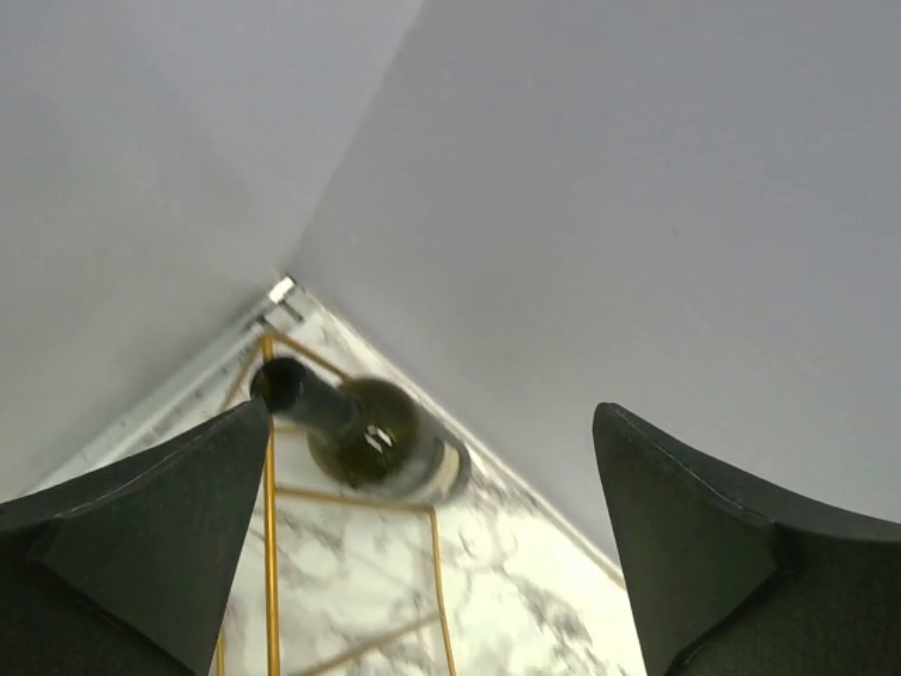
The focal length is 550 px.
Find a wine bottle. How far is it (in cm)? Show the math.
Pixel: (376, 442)
Edges: (324, 469), (398, 388)
Apparent size = sqrt((398 - 324)^2 + (469 - 388)^2) = 110 px
Actual size: about 6.8 cm
Distance = focal length * actual size / apparent size = 550 * 6.8 / 110 = 34.0 cm
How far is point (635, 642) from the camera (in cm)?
59.1
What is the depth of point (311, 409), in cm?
27.8
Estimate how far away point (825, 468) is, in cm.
40.3
